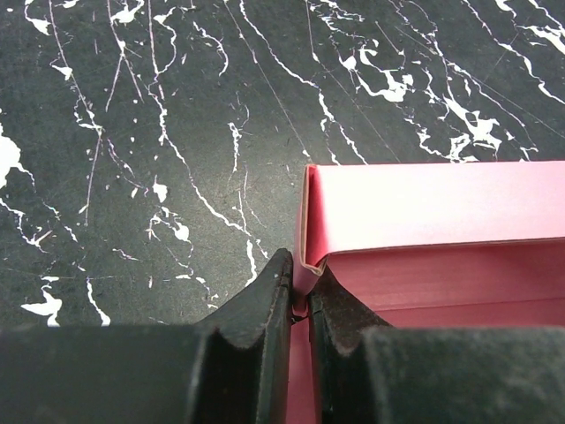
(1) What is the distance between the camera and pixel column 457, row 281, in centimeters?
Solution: Approximately 15.8 centimeters.
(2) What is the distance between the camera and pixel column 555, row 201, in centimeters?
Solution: Approximately 8.6 centimeters.
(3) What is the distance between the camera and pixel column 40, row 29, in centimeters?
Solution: Approximately 20.2 centimeters.
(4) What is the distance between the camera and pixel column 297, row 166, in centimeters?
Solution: Approximately 18.3 centimeters.
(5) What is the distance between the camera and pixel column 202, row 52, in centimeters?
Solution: Approximately 20.5 centimeters.
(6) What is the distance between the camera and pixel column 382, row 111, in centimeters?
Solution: Approximately 20.0 centimeters.
